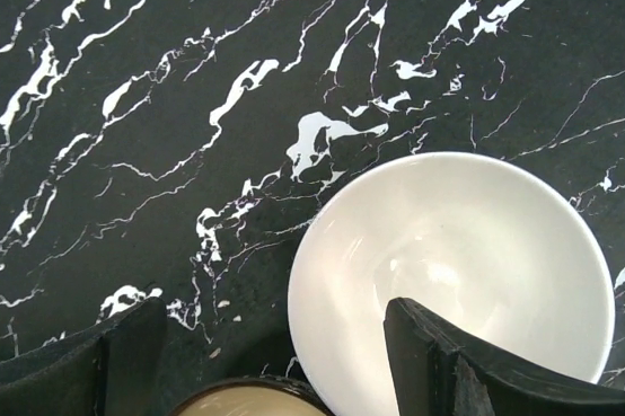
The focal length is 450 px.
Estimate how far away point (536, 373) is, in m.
0.081
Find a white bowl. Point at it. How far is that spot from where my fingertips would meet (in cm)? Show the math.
Where the fingertips would meet: at (275, 305), depth ≈ 14.9 cm
White bowl: at (460, 233), depth ≈ 18.3 cm
Forward = object depth − fingertip depth = 18.3 − 14.9 = 3.4 cm
Right of the fingertips ≈ 7.5 cm
Down from the fingertips ≈ -2.6 cm
Total distance = √(forward² + right² + down²) = √(3.4² + 7.5² + (-2.6)²) = 8.6 cm
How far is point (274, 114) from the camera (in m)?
0.251
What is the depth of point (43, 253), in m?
0.282
